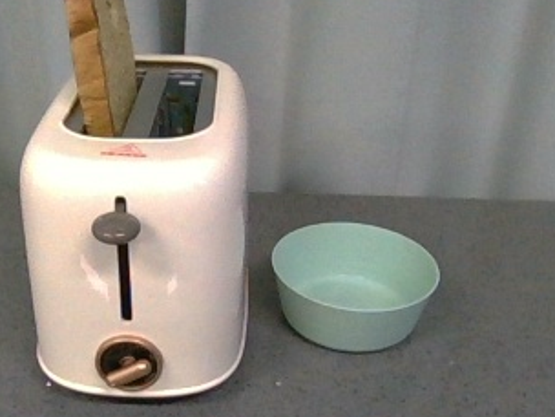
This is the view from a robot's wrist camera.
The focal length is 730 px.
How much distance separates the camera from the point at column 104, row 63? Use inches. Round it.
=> 17 inches
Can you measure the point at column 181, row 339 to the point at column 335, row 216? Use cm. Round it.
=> 32 centimeters
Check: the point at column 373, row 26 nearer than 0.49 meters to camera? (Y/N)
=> N
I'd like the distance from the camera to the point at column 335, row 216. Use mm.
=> 710 millimeters
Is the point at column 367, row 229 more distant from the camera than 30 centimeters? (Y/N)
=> Y
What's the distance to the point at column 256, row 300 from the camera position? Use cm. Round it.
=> 56 centimeters
